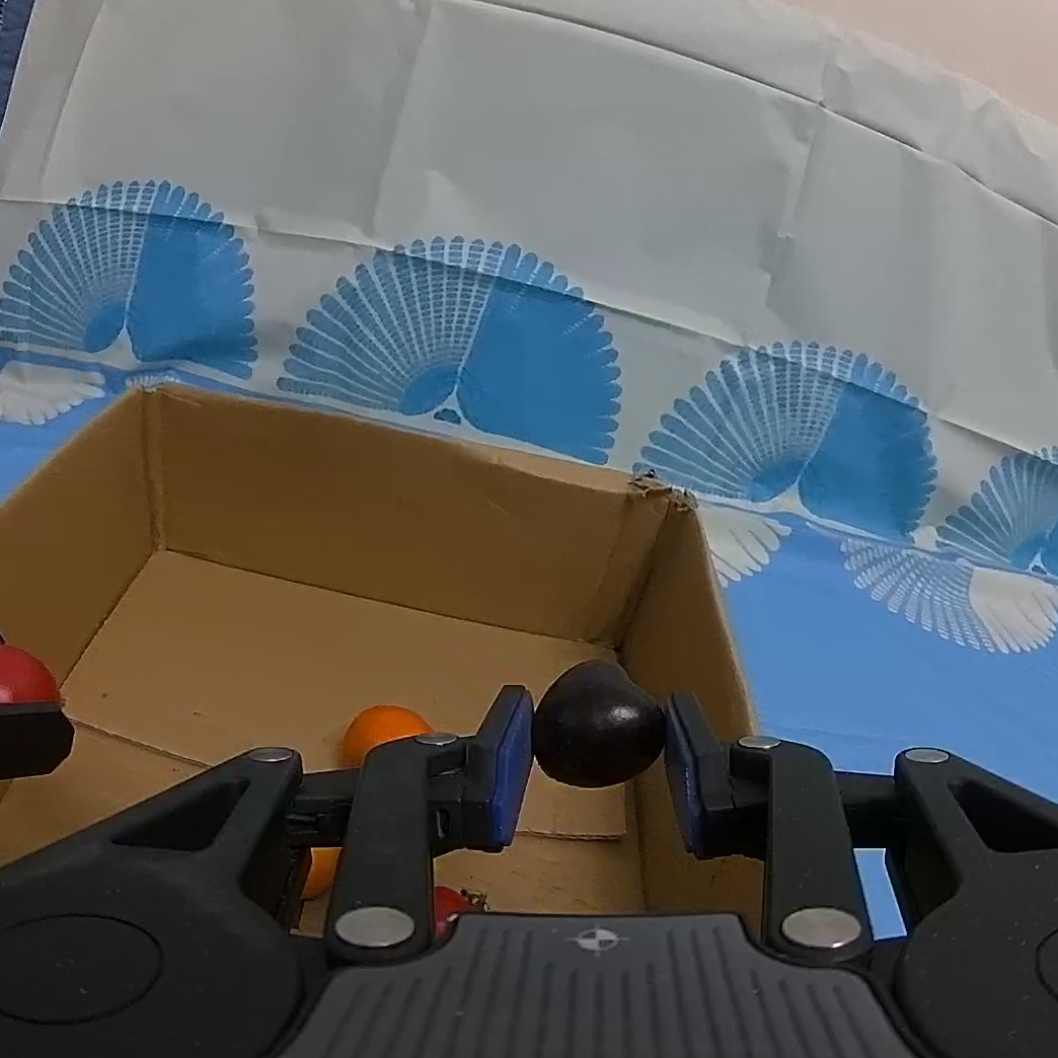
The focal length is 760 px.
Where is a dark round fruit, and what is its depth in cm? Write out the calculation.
Location: (598, 730)
Edges: (553, 777), (637, 685)
Span in pixels = √((637 − 553)² + (777 − 685)²) = 125 px
Real span ≈ 2.4 cm
Depth = focal length × real span / span in pixels = 760 × 2.4 / 125 = 14.6 cm
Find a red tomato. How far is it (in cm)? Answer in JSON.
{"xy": [1, 675], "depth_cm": 13.6}
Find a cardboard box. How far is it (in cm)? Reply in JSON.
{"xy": [227, 575], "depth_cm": 38.1}
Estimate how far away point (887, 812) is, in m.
0.090
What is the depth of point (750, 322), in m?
0.595
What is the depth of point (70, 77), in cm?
45.1
